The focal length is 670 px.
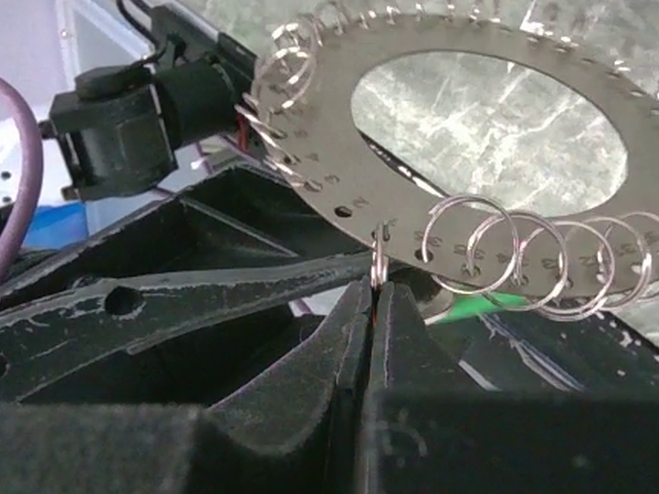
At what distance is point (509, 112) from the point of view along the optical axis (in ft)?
1.223

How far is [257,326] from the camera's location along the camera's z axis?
0.229 meters

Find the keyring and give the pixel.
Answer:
[442, 39]

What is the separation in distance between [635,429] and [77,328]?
167 mm

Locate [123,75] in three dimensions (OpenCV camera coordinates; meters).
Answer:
(-0.142, -0.120, 0.475)

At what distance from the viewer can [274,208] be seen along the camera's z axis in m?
0.214

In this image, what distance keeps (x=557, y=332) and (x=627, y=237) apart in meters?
0.273

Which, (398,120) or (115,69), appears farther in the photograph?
(115,69)

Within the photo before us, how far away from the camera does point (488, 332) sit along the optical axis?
0.461m

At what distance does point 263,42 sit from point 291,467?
0.497m

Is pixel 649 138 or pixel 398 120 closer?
pixel 649 138

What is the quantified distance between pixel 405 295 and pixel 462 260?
0.031 m

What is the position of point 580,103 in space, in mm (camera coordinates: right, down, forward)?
(133, -76, 336)

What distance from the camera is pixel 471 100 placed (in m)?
0.389

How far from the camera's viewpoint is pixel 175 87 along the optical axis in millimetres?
512

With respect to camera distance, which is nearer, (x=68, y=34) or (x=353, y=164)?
(x=353, y=164)

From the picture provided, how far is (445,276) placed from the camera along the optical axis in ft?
0.494

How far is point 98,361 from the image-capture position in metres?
0.195
